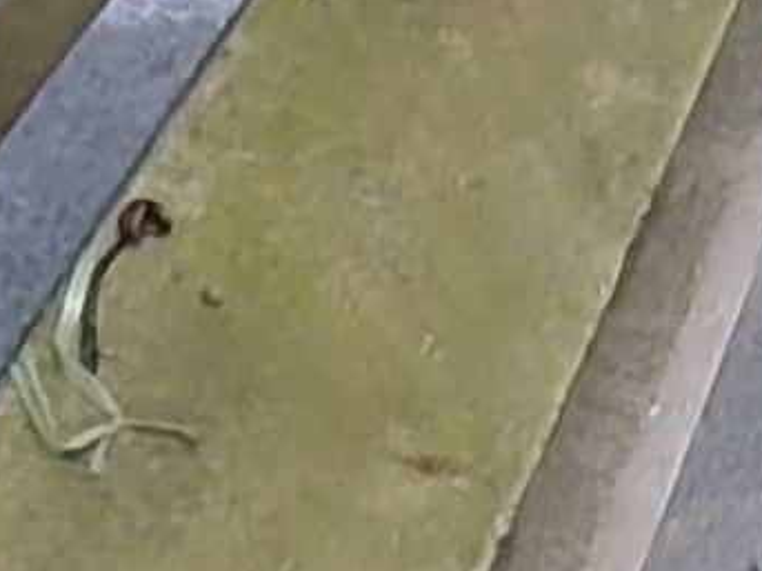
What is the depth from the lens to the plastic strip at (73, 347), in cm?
113.4
